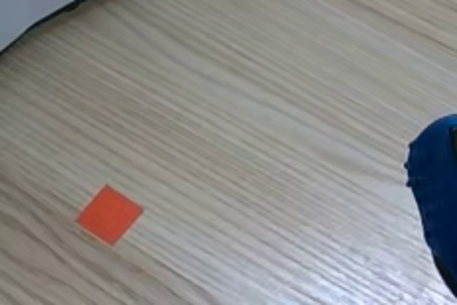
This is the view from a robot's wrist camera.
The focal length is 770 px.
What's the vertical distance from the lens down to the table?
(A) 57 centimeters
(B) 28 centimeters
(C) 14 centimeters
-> B
